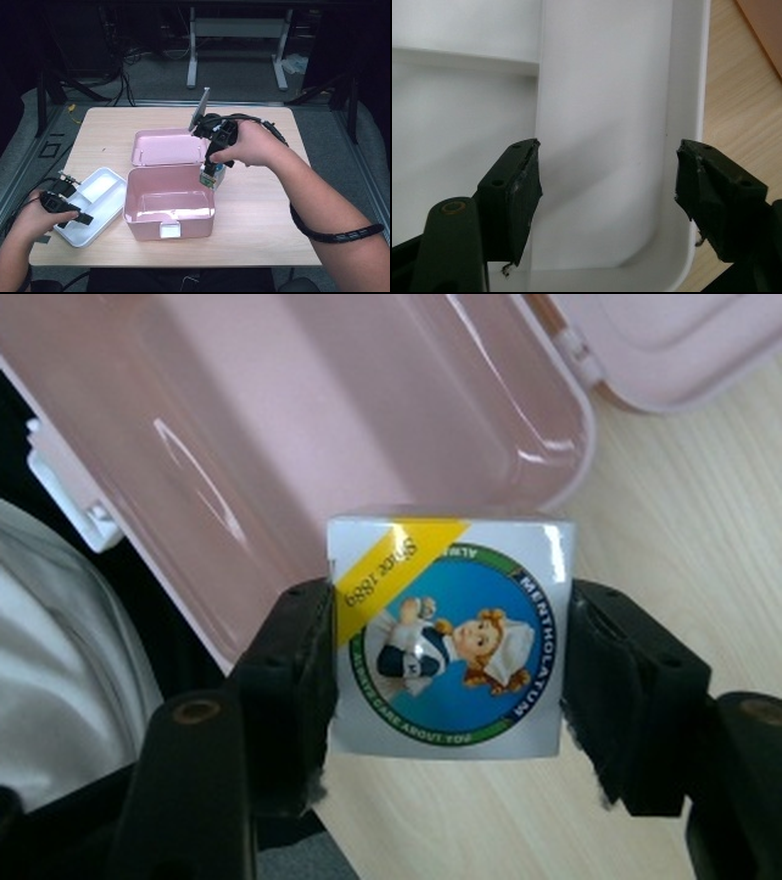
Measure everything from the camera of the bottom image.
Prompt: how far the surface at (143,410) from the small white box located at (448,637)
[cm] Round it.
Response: 26 cm.

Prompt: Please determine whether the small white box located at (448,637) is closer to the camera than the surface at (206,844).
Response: No.

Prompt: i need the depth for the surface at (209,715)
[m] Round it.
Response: 0.07 m.

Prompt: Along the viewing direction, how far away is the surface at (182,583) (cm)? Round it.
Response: 21 cm.

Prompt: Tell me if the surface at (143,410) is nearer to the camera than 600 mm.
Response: Yes.

